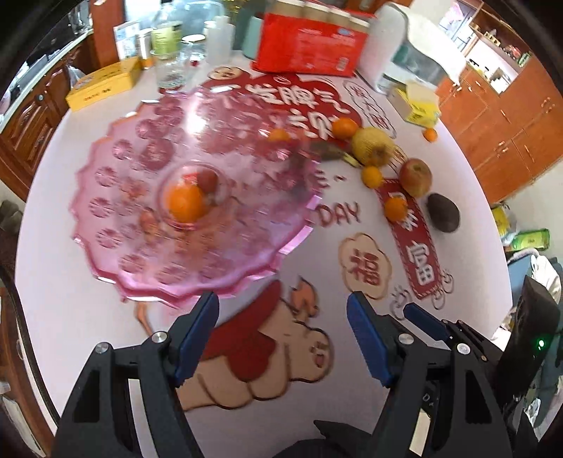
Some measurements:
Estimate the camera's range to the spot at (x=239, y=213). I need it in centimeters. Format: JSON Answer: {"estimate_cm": 25.2}
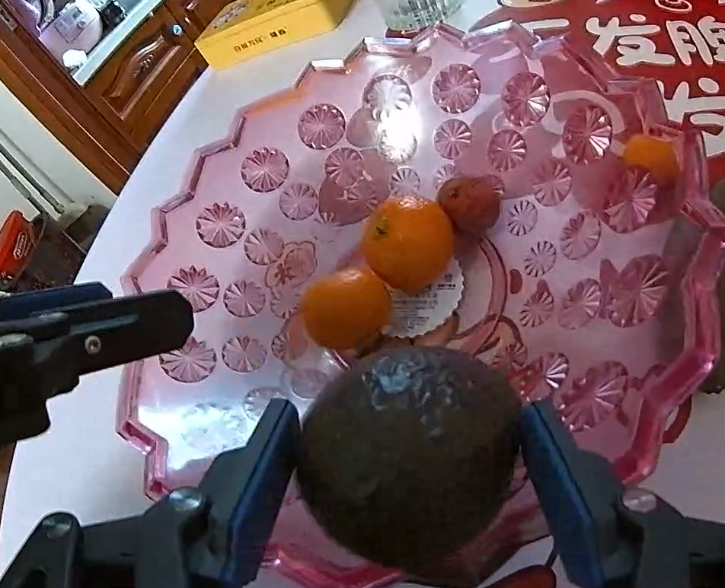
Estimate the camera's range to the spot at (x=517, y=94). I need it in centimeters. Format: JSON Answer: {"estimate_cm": 21.6}
